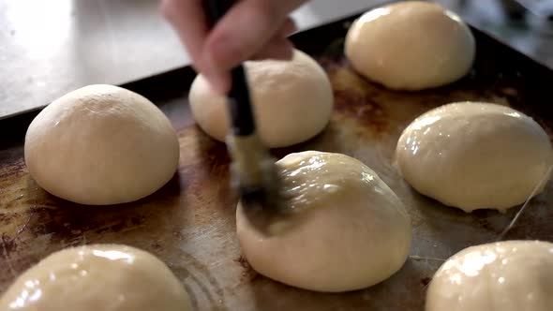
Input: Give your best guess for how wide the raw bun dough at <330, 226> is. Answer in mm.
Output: 88mm
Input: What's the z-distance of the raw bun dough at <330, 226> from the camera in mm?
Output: 447mm
